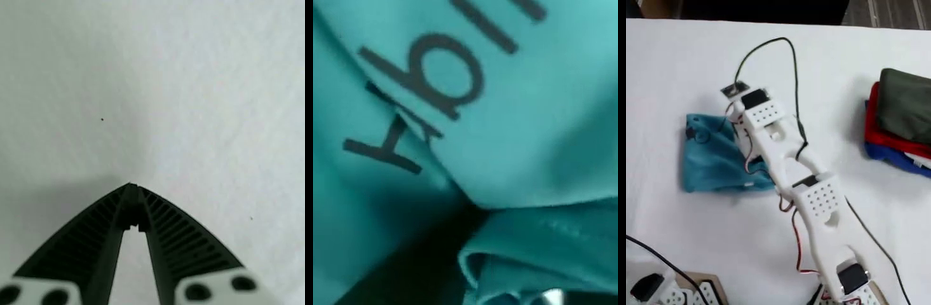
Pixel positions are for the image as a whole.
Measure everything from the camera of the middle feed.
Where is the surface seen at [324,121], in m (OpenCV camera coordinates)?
(-0.030, -0.007, 0.097)

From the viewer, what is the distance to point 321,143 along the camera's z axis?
101 millimetres

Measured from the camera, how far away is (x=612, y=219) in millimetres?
88

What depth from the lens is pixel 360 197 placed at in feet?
0.351

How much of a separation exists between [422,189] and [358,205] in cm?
1.7

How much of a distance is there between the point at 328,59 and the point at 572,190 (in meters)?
0.056

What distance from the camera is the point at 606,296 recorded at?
8.7cm

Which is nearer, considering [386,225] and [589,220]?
[589,220]

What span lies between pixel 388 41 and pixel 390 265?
0.052 metres

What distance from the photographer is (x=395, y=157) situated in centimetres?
10.0

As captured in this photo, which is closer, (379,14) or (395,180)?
(379,14)

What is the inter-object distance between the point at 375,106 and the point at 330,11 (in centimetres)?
2.1

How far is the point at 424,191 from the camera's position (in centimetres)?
10.4

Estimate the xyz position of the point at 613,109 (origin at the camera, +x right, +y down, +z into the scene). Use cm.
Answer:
(2.7, -0.8, 7.5)

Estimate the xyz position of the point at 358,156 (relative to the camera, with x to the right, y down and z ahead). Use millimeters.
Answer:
(-24, 1, 101)

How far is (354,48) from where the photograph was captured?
8.4 cm

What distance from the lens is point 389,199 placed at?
0.107 meters

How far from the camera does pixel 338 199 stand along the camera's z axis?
0.350ft

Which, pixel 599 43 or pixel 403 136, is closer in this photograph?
pixel 599 43
